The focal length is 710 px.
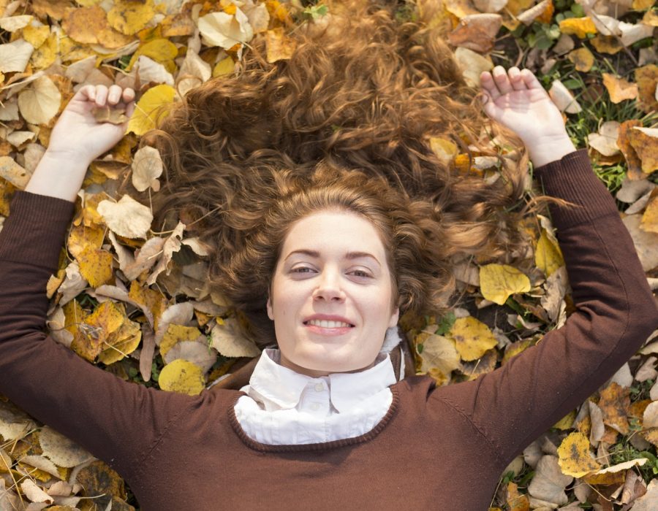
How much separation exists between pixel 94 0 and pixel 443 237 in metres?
1.77

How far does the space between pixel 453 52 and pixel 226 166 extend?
1121 mm

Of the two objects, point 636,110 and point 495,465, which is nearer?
point 495,465

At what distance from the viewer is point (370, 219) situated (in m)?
2.66

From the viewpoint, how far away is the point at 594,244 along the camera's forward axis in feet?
9.09

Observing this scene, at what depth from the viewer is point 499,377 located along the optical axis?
2684mm

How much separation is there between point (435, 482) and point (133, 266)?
1422mm

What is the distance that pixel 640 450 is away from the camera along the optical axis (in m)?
2.93

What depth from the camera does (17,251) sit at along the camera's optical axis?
105 inches

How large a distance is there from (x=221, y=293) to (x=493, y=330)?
1.17 meters

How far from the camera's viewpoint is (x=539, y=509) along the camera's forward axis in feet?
9.48

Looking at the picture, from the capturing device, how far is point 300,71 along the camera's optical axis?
2877mm

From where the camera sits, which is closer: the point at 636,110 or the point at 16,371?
the point at 16,371

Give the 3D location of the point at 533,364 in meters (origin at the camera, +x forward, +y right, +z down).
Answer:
(2.68, 0.77, 0.41)

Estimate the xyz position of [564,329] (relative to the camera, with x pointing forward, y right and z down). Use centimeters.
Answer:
(276, 91, 29)

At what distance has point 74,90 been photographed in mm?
2979

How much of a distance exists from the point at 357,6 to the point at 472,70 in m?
0.57

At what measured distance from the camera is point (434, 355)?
2.97 meters

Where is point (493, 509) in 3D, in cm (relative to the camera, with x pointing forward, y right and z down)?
(291, 67, 104)

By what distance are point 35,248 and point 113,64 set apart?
883 millimetres
